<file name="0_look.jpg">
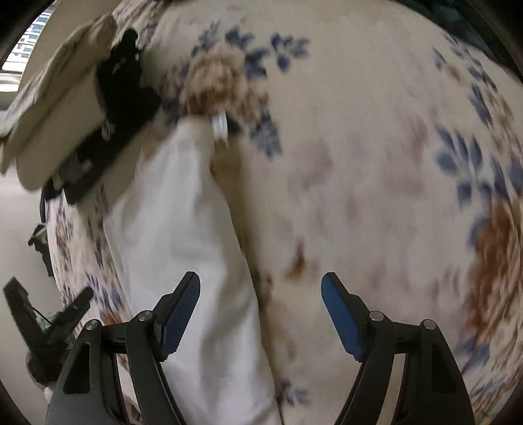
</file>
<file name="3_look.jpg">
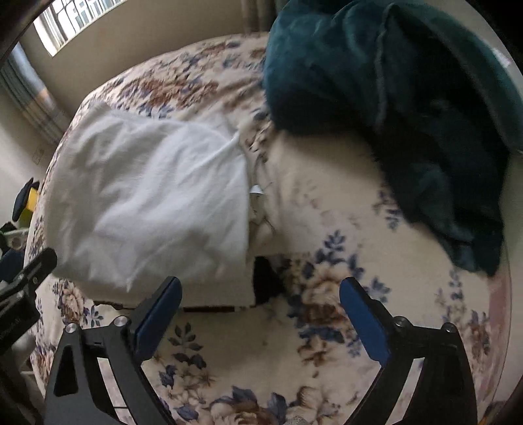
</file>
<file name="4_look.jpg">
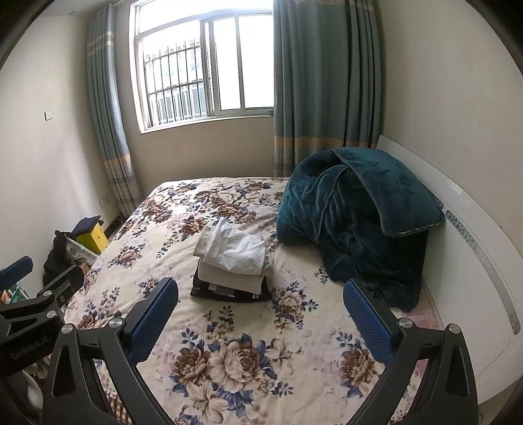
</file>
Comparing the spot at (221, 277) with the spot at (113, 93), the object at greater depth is the spot at (113, 93).
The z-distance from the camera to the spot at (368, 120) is one thousand two hundred ninety-six millimetres.
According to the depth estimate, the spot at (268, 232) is one thousand one hundred millimetres from the camera.
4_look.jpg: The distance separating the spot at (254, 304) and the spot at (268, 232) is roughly four hundred forty-two millimetres.
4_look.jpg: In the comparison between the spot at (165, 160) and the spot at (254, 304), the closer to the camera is the spot at (254, 304).
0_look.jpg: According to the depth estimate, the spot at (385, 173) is one hundred thirty-five millimetres from the camera.
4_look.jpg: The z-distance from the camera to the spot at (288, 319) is six hundred ninety millimetres.
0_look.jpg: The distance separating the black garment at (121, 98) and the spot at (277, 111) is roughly two hundred thirty-four millimetres.
